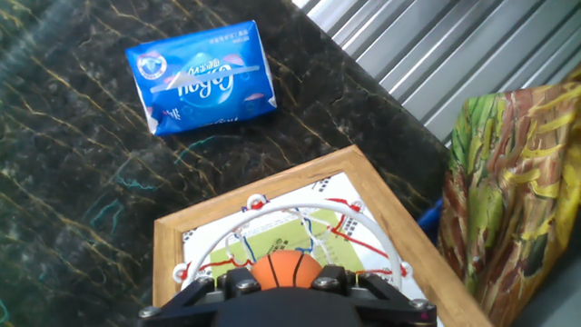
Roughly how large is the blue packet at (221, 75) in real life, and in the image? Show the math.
True size ~ 13.8 cm
Endpoints: (139, 93), (267, 66)
Apparent size = sqrt((267 - 139)**2 + (93 - 66)**2) = 131 px
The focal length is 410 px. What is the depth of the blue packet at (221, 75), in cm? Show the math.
Distance from the camera = focal length * true size / apparent size = 410 * 13.8 / 131 = 43.2 cm
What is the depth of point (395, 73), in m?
0.507
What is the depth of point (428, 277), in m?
0.345
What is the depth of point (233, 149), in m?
0.492
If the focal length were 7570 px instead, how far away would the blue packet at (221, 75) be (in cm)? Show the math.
Distance from the camera = focal length * true size / apparent size = 7570 * 13.8 / 131 = 797.5 cm
